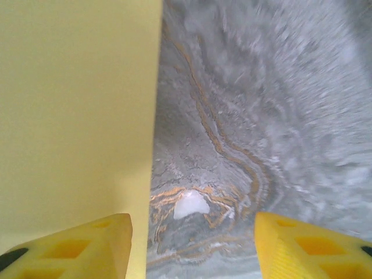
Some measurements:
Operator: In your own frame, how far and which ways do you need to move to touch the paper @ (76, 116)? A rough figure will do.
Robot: Move 5 cm left, 4 cm up and 2 cm forward.
